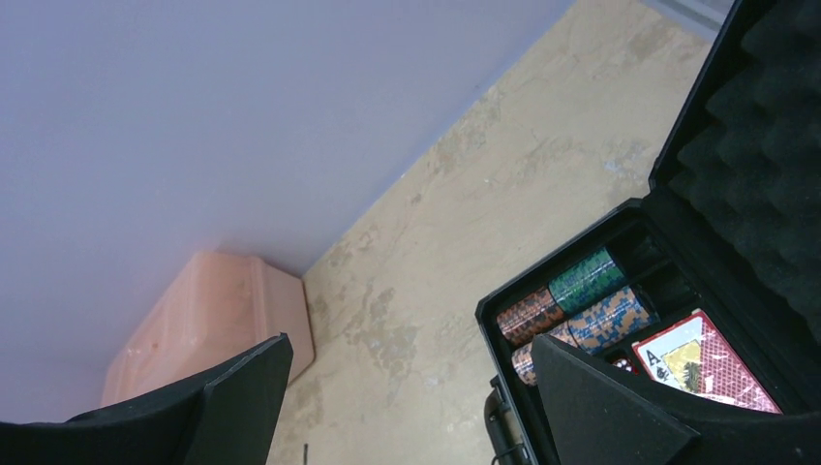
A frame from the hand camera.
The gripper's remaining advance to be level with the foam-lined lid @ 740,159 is 6.9 inches.
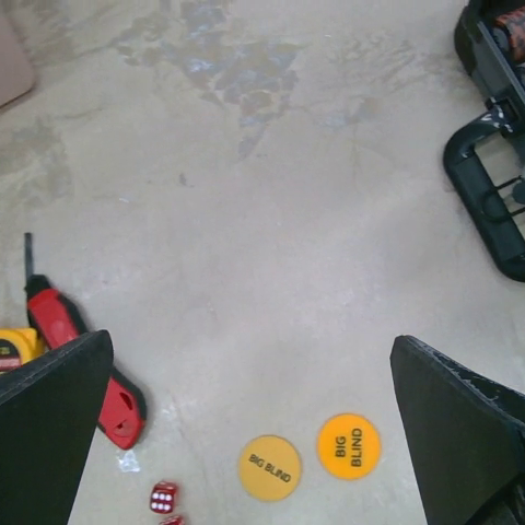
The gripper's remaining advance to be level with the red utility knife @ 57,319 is 5.3 inches.
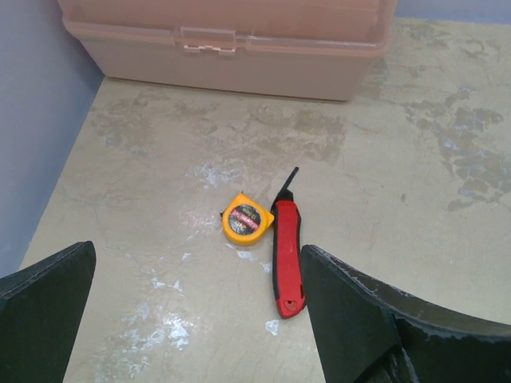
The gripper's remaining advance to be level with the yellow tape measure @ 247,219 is 7.2 inches.
